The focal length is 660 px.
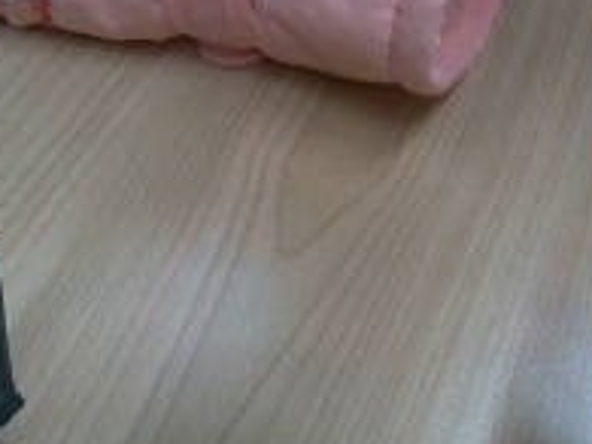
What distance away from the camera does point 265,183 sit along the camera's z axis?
143 millimetres

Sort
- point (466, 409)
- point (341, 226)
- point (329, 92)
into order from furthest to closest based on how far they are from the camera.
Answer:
point (329, 92) → point (341, 226) → point (466, 409)

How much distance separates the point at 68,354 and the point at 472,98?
0.343 ft

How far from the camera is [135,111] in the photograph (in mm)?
159

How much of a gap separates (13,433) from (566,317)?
4.01 inches

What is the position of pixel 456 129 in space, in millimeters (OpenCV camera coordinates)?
(36, -20, 150)

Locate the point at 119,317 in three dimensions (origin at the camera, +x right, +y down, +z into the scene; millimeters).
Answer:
(-34, 19, 126)

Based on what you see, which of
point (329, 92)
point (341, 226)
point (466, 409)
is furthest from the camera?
point (329, 92)

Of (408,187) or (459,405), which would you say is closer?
(459,405)

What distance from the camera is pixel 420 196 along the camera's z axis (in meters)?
0.140

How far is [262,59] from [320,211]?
0.162 ft

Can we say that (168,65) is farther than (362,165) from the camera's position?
Yes

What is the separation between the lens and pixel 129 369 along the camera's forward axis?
11.9 cm

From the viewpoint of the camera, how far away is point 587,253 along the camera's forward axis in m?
0.130

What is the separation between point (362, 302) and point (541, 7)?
98 millimetres

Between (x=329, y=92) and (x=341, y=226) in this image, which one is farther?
(x=329, y=92)

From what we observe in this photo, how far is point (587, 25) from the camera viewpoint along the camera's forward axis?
0.169m

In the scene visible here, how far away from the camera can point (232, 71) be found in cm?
16.5

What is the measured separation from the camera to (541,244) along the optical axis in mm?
132

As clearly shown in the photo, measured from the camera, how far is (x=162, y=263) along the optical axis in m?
0.132

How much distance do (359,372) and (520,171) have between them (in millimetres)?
58

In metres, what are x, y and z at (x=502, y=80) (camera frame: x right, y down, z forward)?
(0.048, -0.033, 0.159)
